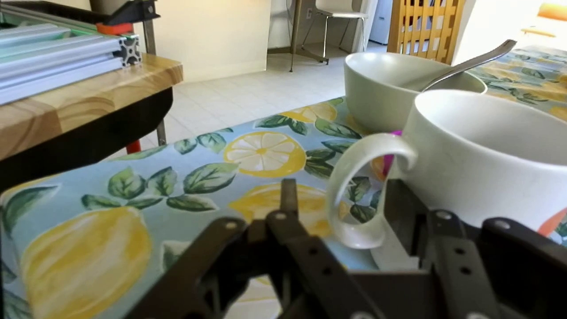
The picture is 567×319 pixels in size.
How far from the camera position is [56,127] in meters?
0.32

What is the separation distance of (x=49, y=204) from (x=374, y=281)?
21.3 centimetres

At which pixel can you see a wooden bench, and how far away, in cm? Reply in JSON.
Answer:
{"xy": [88, 102], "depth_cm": 34.7}

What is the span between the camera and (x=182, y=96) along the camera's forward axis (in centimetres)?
226.2

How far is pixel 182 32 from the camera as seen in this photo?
7.601 ft

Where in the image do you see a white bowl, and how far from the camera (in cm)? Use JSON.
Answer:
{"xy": [376, 97], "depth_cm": 31.1}

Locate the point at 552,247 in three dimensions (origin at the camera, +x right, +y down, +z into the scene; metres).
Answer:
(0.086, 0.028, 0.105)

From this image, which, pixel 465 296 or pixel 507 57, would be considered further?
pixel 507 57

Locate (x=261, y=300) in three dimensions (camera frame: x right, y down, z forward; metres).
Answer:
(-0.012, 0.072, 0.166)

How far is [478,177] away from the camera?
0.418 ft

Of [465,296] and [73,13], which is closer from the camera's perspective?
[465,296]

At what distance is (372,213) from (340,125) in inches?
5.90

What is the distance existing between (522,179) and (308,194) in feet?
0.49

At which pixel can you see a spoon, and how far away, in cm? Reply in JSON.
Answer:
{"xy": [469, 66], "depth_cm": 36.7}

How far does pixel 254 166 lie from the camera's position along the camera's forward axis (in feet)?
0.90

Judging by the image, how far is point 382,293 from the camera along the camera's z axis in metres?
0.09

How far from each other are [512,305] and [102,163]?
0.27 meters

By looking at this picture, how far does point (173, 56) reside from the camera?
2340mm

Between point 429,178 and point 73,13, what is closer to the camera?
point 429,178

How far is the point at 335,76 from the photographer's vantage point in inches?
121.82
